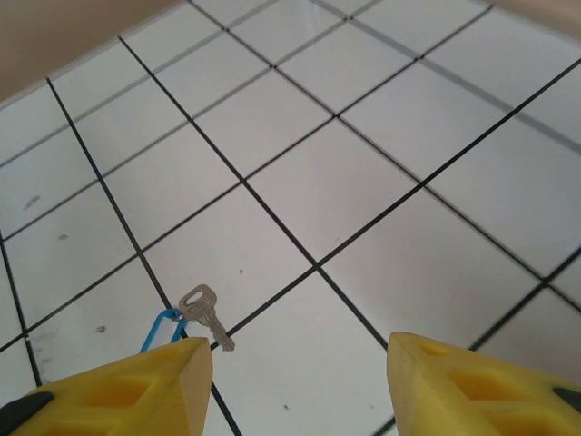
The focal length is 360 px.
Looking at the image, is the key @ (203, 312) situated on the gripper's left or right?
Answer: left
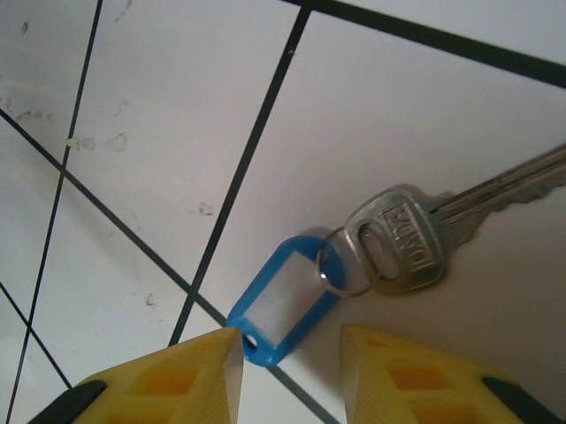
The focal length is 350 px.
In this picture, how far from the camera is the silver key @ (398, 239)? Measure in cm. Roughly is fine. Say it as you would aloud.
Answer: eight centimetres
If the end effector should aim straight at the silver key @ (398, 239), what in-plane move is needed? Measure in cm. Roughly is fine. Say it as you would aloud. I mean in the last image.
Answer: right: three centimetres; up: three centimetres
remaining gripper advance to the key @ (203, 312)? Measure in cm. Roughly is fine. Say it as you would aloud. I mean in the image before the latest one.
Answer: thirteen centimetres
